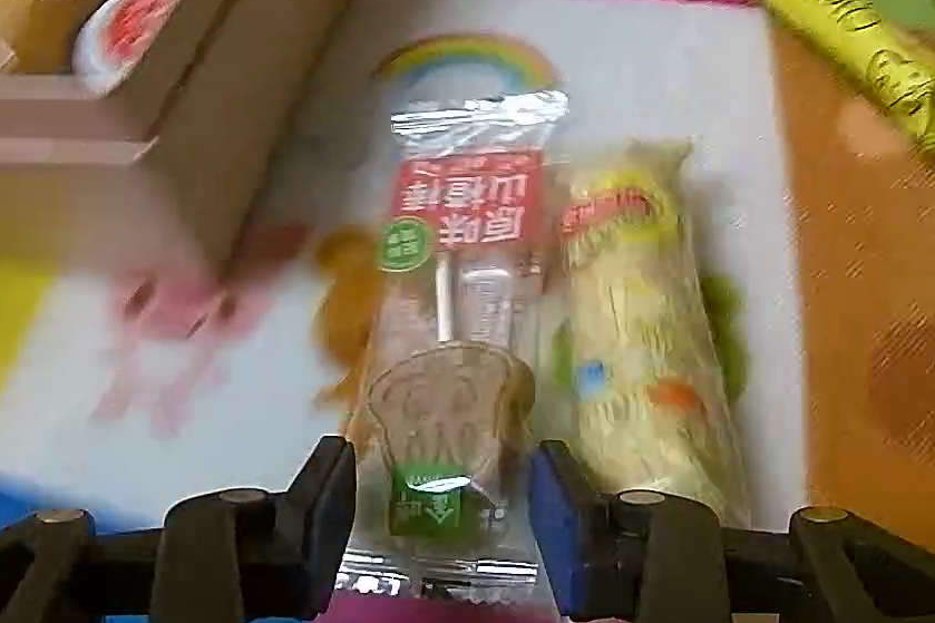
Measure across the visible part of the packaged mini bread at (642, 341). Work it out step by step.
True size ≈ 2.9 cm
Endpoints: (570, 353), (710, 330)
Size in pixels = √((710 - 570)² + (353 - 330)²) = 142 px
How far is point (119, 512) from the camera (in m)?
0.167
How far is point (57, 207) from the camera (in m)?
0.181
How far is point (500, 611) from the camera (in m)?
0.142
